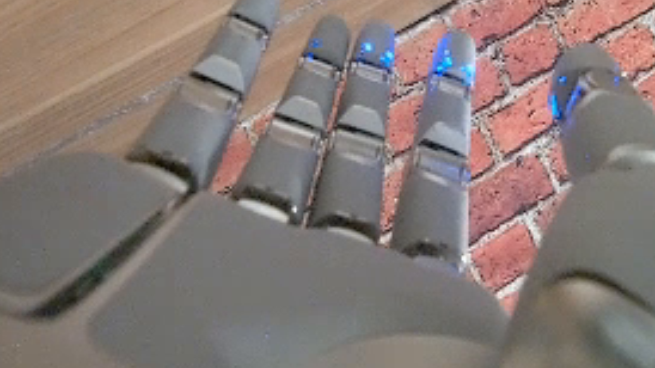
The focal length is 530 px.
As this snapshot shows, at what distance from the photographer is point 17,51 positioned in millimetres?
286

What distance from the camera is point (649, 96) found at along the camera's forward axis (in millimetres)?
686

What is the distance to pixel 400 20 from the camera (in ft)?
2.11

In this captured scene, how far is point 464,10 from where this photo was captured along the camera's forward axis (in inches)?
27.06

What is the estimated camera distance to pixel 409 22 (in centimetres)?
67.9

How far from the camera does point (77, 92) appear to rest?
36.6 cm

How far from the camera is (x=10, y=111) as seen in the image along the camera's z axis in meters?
0.34
